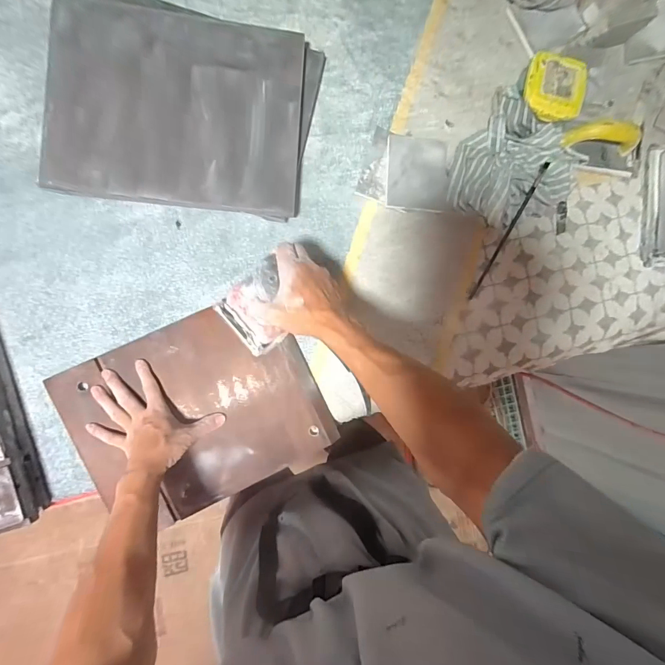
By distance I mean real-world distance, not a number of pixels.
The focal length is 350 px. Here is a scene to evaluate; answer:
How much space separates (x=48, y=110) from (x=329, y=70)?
44.3cm

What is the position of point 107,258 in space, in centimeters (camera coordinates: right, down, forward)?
(-36.0, -11.8, 56.8)

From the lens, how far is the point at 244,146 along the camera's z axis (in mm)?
554

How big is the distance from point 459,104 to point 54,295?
30.08 inches

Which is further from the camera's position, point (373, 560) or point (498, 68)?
point (498, 68)

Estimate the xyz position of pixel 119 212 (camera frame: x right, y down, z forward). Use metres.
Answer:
(-0.342, -0.193, 0.571)

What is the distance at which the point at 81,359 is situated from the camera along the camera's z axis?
1.852 ft

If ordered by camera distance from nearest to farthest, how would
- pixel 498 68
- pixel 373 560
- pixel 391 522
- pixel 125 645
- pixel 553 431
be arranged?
pixel 125 645 < pixel 373 560 < pixel 391 522 < pixel 498 68 < pixel 553 431

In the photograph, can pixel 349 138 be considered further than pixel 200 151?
Yes

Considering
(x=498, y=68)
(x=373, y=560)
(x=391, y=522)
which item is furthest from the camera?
(x=498, y=68)

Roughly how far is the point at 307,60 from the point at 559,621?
74.4cm

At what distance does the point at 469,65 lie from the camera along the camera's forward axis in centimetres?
64.8

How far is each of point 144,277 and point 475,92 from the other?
668 millimetres

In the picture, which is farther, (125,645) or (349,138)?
(349,138)

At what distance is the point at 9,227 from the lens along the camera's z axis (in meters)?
0.557

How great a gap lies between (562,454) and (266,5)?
159.7cm

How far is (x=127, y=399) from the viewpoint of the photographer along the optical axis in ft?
1.765

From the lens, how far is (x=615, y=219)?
0.674 meters

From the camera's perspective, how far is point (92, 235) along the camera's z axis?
1.847 ft

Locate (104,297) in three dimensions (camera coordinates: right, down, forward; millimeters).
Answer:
(-368, -56, 571)

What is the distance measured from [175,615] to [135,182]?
1.501 meters

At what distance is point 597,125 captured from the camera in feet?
2.065

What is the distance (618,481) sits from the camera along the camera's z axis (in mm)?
1142
